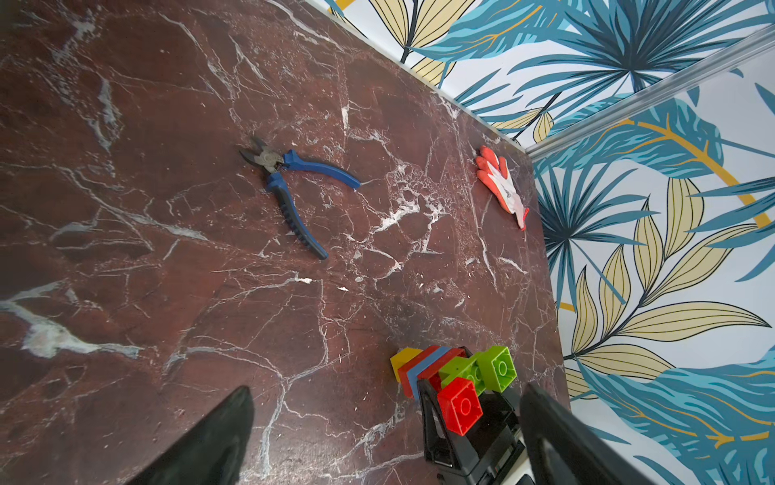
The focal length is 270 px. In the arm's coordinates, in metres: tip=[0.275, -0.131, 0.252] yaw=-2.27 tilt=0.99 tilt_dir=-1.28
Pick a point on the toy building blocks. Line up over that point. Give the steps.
Toy building blocks: at (459, 370)
Going straight down, the gripper lands at: (235, 355)
Offset right in the picture ≈ 0.197 m
Offset up in the picture ≈ -0.016 m
Picture right, in the arm's axes = (cos(yaw), sin(yaw)) = (cos(-2.27), sin(-2.27)) = (-0.644, -0.765)
Picture up, in the arm's axes = (-sin(yaw), cos(yaw)) = (0.765, -0.644)
Move = offset right × picture right + offset up × picture up = 0.197 × (-0.644, -0.765) + (-0.016) × (0.765, -0.644) = (-0.139, -0.140) m
Goal = tip + move = (0.275, -0.131) + (-0.139, -0.140) = (0.136, -0.271) m
Length of the move = √((-0.139)² + (-0.140)²) = 0.197 m
Lined up to begin with (within 0.02 m)? 0.197 ≥ 0.02, so no
